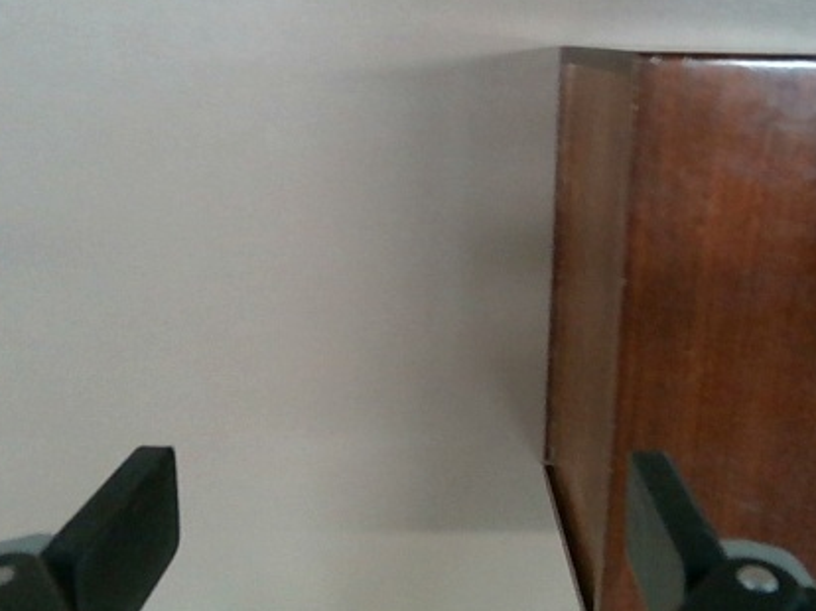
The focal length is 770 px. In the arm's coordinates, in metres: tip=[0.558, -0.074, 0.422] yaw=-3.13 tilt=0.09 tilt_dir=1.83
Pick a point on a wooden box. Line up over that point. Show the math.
Wooden box: at (813, 253)
Going straight down, the gripper lands at: (424, 186)
Offset right in the image ≈ 0.199 m
Offset up in the image ≈ -0.005 m
Image right, in the arm's axes = (cos(yaw), sin(yaw)) = (cos(-3.13), sin(-3.13)) = (-1.000, -0.012)
Image up, in the arm's axes = (-sin(yaw), cos(yaw)) = (0.012, -1.000)
Move = offset right * image right + offset up * image up = 0.199 * (-1.000, -0.012) + (-0.005) * (0.012, -1.000) = (-0.199, 0.003) m
New position = tip + move = (0.558, -0.074) + (-0.199, 0.003) = (0.359, -0.071) m
Distance to move = sqrt((-0.199)^2 + 0.003^2) = 0.199 m
Lined up already (within 0.02 m)? 0.199 >= 0.02, so no
